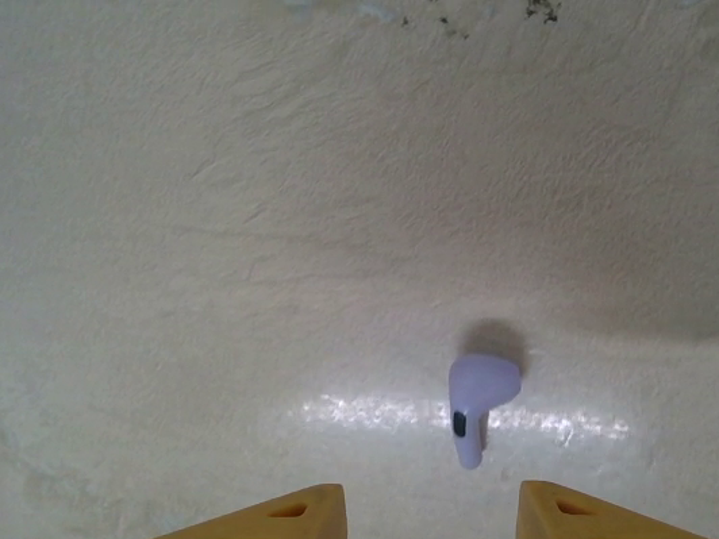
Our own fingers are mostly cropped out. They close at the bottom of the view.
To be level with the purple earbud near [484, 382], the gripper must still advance 1.1 in.
